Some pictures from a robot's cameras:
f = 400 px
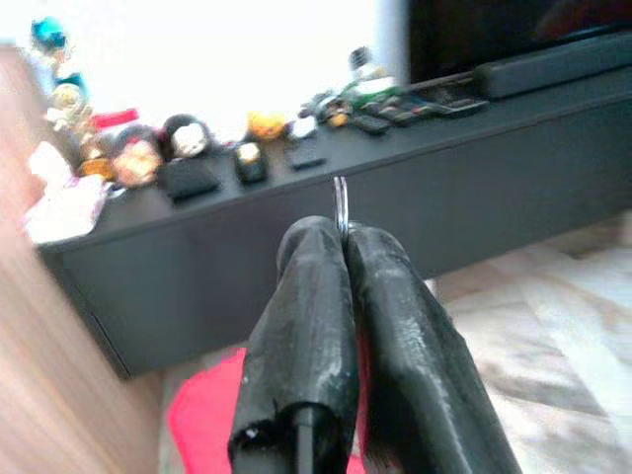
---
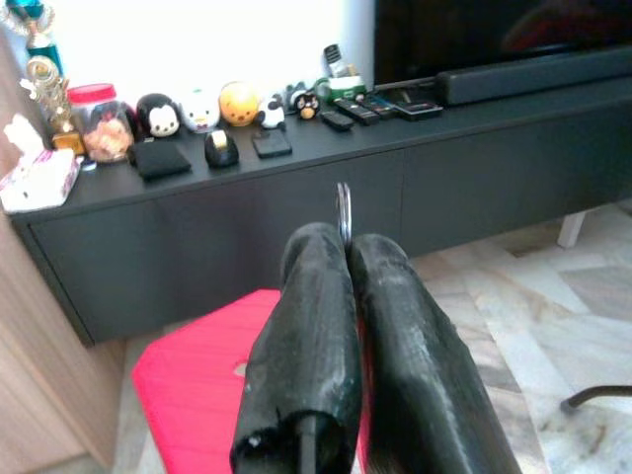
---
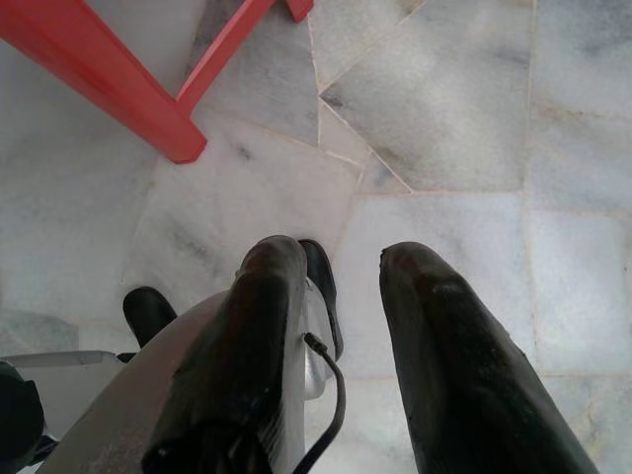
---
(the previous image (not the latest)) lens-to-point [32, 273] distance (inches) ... 29.8
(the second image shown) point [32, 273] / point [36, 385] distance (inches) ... 8.1
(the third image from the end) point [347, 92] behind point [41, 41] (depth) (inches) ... 9.5
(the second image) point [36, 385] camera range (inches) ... 27.8
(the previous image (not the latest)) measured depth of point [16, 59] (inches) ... 37.1
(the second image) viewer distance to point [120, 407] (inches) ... 39.6
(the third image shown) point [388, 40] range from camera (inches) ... 24.4
